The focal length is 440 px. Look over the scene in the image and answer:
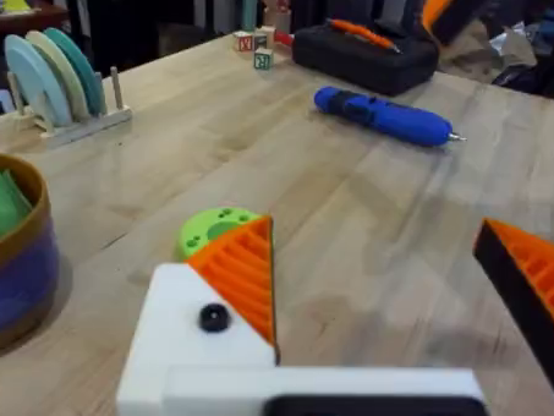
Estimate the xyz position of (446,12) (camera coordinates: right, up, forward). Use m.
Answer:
(0.097, 0.111, 0.256)

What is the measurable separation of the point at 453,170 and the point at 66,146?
492 mm

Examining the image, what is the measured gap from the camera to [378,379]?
0.119 metres

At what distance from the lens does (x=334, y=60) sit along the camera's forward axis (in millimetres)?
801

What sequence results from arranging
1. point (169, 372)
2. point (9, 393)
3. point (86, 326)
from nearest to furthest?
point (169, 372) → point (9, 393) → point (86, 326)

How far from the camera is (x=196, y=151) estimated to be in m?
0.566

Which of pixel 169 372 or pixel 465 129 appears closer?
pixel 169 372

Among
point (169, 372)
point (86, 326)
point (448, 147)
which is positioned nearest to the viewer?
point (169, 372)

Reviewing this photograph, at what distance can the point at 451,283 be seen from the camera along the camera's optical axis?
1.354 feet

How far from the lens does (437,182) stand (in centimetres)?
55.6

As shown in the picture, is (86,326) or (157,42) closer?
(86,326)

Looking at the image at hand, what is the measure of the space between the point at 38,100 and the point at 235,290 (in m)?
0.473

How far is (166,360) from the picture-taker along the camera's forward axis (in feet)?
0.449

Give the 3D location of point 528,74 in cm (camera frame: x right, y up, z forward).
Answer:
(83.4, 44.3, 148.3)

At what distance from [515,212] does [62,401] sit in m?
0.489

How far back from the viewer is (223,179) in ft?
1.703

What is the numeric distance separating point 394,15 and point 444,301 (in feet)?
8.540

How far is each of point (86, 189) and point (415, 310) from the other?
35.6 centimetres

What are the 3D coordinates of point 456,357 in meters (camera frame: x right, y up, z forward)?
(0.139, -0.116, 0.346)

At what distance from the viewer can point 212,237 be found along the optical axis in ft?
1.368

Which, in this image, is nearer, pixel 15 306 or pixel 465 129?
pixel 15 306

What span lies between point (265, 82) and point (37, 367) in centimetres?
59.4

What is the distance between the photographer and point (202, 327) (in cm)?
14.8
